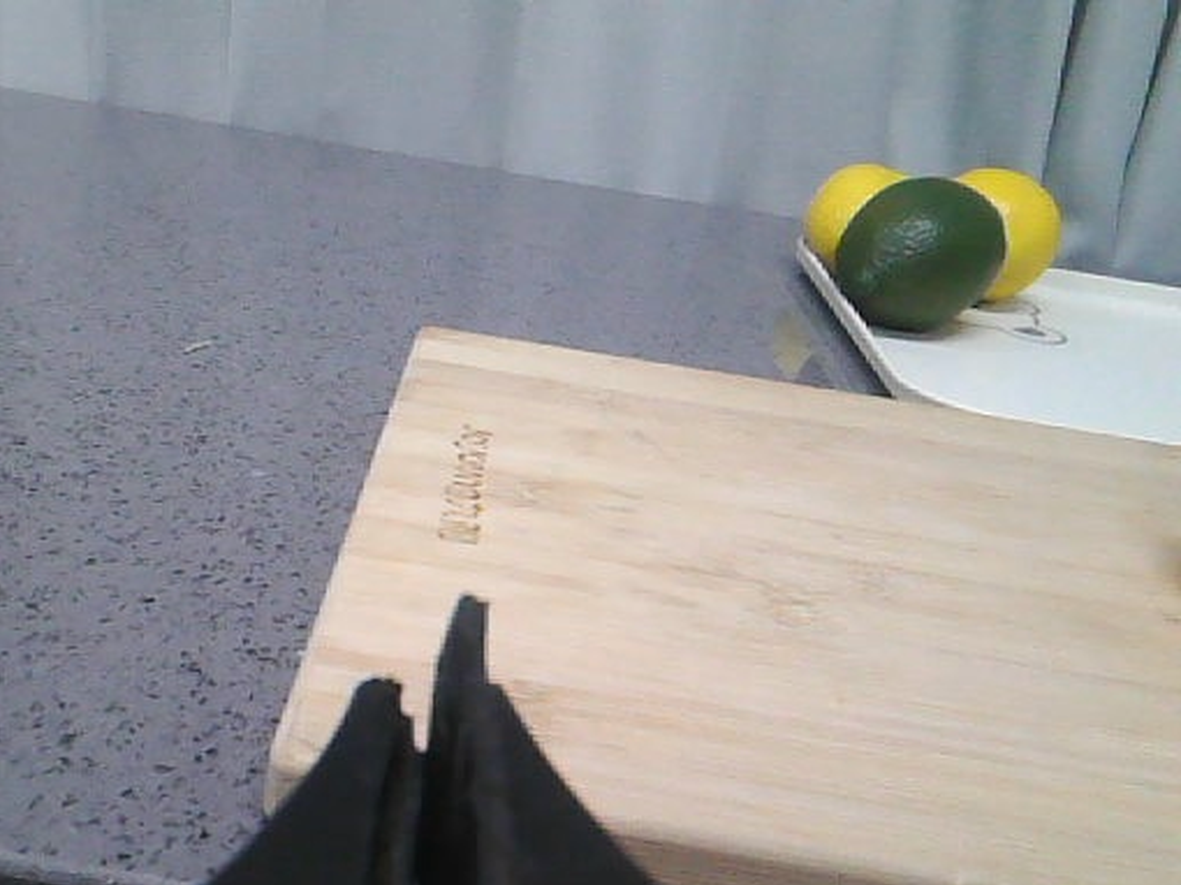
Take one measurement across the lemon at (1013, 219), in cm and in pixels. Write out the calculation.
Actual span ≈ 5.9 cm
Edges: (1003, 170), (1027, 283)
Span in the image = √((1027 - 1003)² + (283 - 170)²) = 116 px
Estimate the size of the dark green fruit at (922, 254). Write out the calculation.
Actual span ≈ 6.5 cm
Edges: (875, 195), (965, 307)
Span in the image = √((965 - 875)² + (307 - 195)²) = 144 px
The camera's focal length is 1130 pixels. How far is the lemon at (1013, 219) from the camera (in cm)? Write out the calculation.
Distance = focal length × actual span / span in the image = 1130 × 5.9 / 116 = 57.5 cm
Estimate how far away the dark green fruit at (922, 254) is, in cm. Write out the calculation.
Distance = focal length × actual span / span in the image = 1130 × 6.5 / 144 = 51.0 cm
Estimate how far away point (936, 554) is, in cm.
30.1
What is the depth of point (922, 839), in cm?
20.3
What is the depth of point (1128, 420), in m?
0.466
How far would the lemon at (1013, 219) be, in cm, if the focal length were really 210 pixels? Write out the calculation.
Distance = focal length × actual span / span in the image = 210 × 5.9 / 116 = 10.7 cm
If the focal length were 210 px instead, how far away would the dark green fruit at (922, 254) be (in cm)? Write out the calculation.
Distance = focal length × actual span / span in the image = 210 × 6.5 / 144 = 9.5 cm
